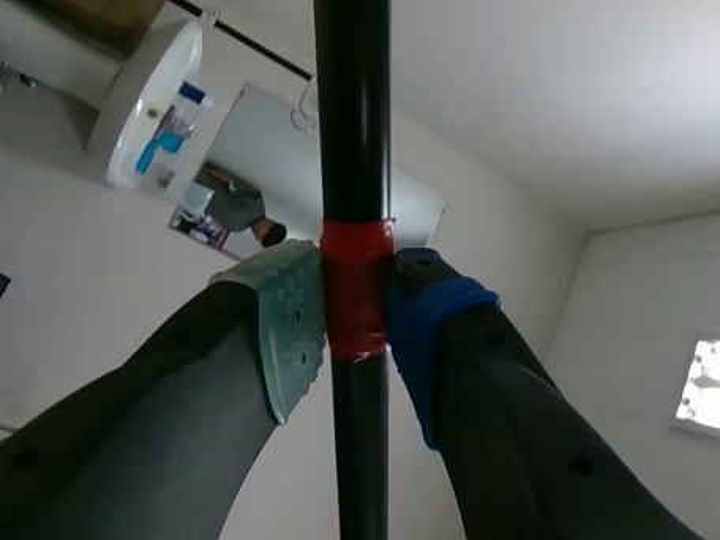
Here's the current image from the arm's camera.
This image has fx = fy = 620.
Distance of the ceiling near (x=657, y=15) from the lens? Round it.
1.4 m
